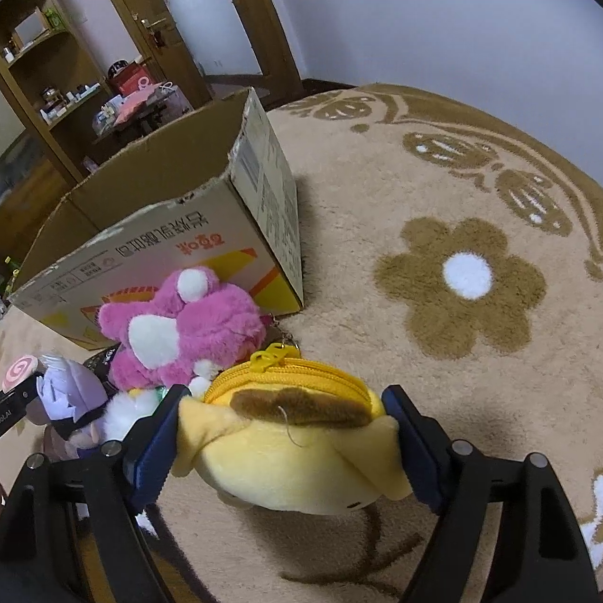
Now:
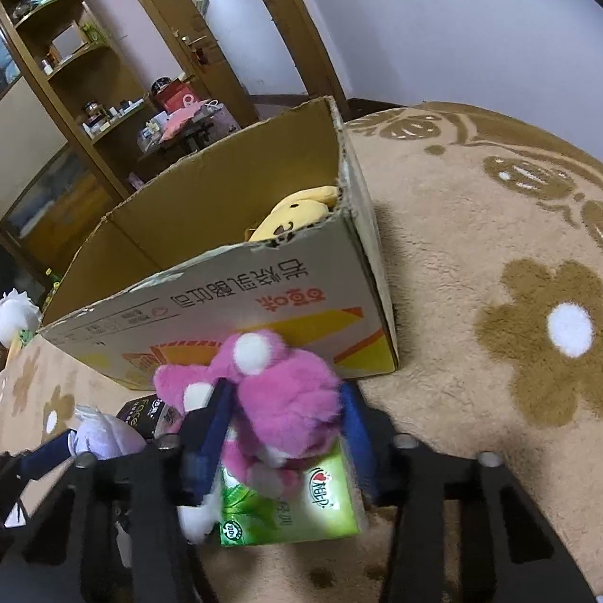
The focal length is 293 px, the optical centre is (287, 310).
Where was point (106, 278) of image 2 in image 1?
[65, 252]
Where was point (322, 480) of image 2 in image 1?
hidden
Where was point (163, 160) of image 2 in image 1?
[117, 143]
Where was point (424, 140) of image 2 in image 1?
[353, 120]
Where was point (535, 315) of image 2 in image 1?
[431, 263]
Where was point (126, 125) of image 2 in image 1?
[82, 110]
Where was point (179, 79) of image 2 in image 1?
[136, 62]
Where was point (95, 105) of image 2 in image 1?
[52, 91]
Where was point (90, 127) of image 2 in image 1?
[47, 113]
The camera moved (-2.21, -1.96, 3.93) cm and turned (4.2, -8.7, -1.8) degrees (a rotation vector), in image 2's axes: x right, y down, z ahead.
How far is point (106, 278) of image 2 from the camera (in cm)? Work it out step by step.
Same point in image 1: (65, 252)
Lens distortion: too large to triangulate
Depth by eye ≈ 24.5 cm
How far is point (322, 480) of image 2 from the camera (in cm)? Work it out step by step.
Same point in image 1: hidden, so can't triangulate
Depth by eye ≈ 11.6 cm
